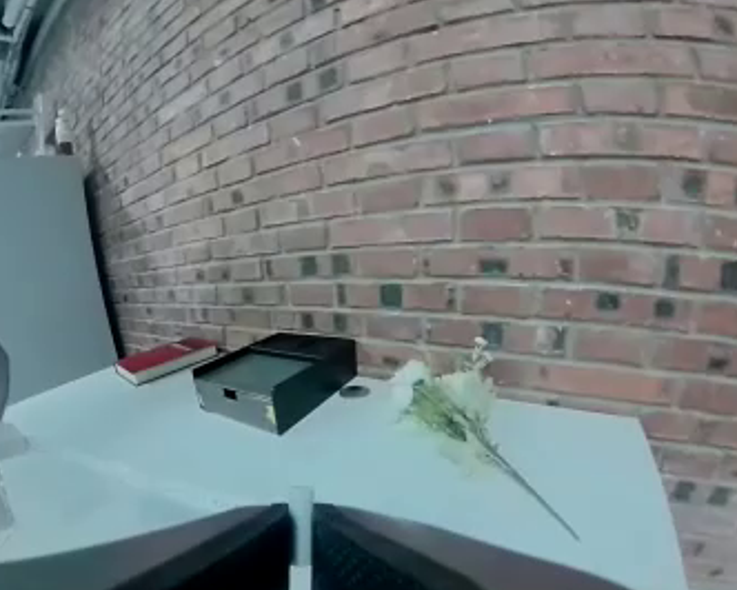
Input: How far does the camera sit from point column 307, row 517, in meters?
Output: 0.096 m
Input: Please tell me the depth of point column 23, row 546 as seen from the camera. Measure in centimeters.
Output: 18.8 cm
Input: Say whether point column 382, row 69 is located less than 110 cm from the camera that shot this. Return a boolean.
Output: True
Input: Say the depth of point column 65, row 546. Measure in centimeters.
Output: 20.8 cm
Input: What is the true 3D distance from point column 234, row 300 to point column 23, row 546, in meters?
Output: 0.679 m
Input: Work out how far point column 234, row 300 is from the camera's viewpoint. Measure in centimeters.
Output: 81.0 cm
